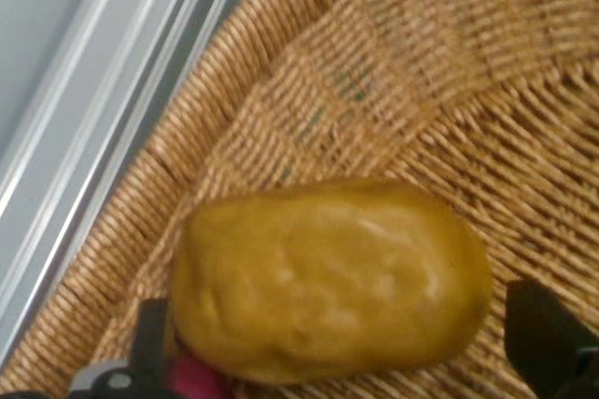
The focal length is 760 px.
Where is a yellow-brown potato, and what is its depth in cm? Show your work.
Position in the image: (329, 280)
Endpoints: (315, 183), (342, 377)
Size in pixels = sqrt((342 - 315)**2 + (377 - 183)**2) = 196 px
Actual size ~ 5.4 cm
Depth = focal length * actual size / size in pixels = 760 * 5.4 / 196 = 20.9 cm
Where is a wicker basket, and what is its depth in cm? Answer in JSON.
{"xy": [398, 52], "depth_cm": 26.2}
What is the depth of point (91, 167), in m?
0.431
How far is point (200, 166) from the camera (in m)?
0.239
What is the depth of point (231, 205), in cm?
22.4
